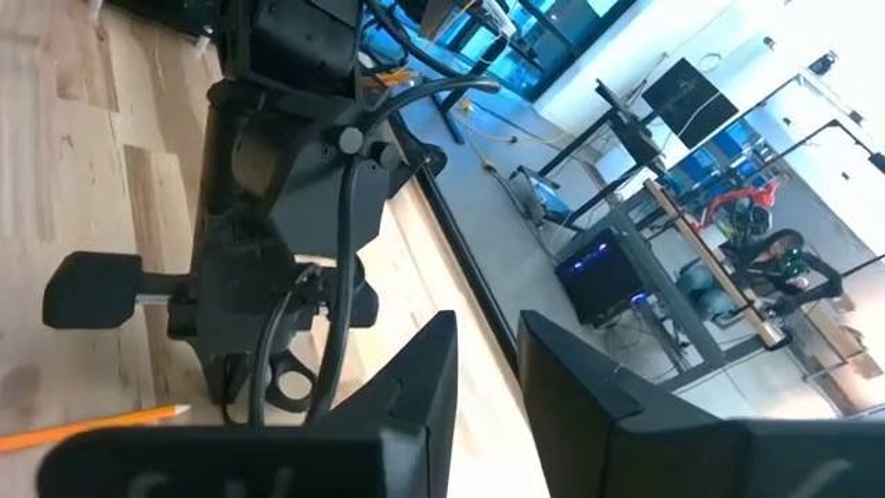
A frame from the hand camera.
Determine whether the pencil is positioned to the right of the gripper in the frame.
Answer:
no
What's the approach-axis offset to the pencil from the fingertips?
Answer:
8.8 centimeters
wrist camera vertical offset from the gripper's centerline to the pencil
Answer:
12.3 centimeters down
